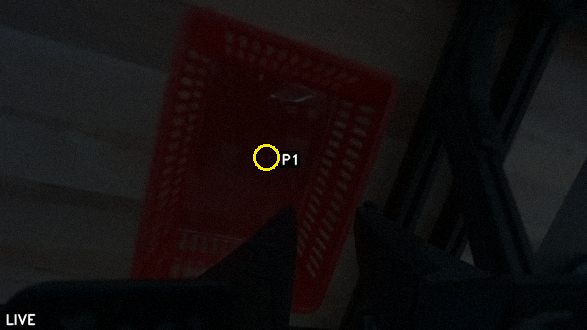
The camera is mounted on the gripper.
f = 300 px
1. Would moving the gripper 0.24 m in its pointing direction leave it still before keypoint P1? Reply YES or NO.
NO
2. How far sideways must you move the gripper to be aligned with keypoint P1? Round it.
left 0.03 m
